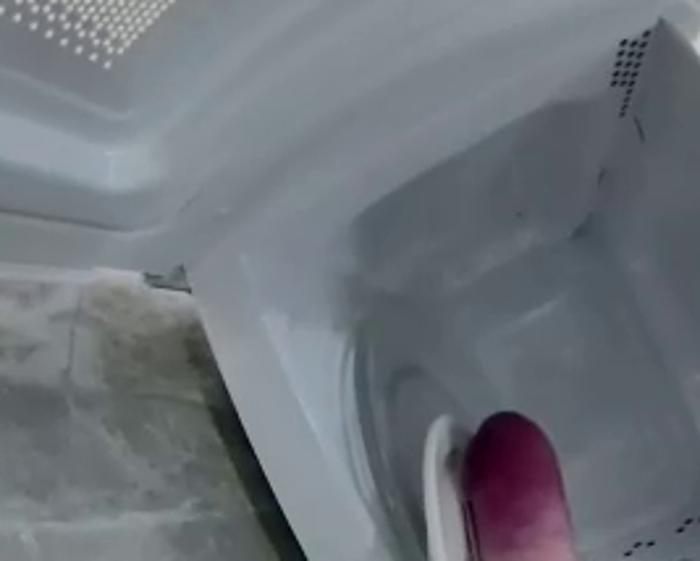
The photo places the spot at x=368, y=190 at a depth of 15.7cm.
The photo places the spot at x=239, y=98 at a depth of 11.1cm.
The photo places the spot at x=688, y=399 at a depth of 24.3cm.
